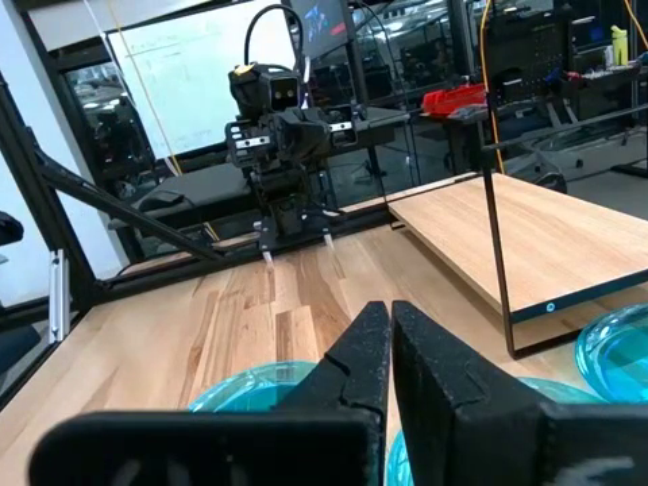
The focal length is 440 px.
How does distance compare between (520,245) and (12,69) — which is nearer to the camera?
(520,245)

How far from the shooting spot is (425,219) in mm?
610

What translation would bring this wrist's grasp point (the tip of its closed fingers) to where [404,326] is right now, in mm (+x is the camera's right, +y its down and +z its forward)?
(0, -2, -21)

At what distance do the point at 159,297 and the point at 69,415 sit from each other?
0.873ft

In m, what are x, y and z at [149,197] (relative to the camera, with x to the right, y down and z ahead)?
(-0.431, -0.112, 1.108)

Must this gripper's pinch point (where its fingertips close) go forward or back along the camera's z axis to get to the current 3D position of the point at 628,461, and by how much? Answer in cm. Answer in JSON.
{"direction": "back", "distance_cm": 7.4}

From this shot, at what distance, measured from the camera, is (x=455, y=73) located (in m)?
3.315

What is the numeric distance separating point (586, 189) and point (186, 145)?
2.930 metres

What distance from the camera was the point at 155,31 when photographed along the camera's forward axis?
9.883ft

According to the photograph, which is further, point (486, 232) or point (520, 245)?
point (486, 232)

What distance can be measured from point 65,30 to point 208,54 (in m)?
1.096

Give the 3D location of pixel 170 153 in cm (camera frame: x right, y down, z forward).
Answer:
(-109.8, -64.7, 321.9)

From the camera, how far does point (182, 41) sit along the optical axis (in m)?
3.022

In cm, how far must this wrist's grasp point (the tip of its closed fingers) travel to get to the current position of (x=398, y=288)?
43.7

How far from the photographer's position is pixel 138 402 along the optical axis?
17.63 inches

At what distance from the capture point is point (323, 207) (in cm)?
80.0

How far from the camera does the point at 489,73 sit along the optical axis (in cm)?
219.3

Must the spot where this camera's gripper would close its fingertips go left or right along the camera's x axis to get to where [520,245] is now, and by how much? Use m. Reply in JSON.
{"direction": "right", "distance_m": 0.193}

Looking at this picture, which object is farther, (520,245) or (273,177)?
(273,177)

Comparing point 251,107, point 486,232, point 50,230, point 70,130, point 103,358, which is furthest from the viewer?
point 70,130

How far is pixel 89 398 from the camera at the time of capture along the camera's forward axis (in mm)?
481

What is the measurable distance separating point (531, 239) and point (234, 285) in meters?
0.427

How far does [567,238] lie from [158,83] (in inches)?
125.30

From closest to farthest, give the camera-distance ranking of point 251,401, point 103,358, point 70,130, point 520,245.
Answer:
point 251,401 → point 520,245 → point 103,358 → point 70,130

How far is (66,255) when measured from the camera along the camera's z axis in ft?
2.389

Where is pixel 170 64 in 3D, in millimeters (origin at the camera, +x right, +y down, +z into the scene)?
(-1044, -1226, 3054)

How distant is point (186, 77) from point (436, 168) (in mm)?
2057
